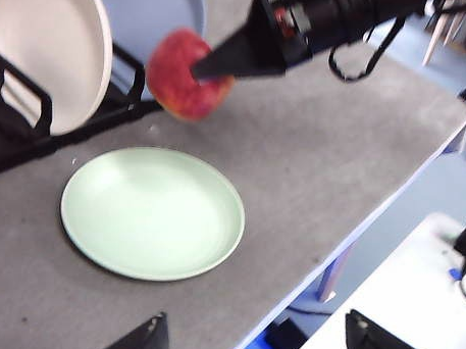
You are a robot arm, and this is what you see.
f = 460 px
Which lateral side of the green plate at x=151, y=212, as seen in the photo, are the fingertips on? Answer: Right
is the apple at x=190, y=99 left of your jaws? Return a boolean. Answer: True
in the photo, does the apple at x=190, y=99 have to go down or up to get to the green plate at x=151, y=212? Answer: Down
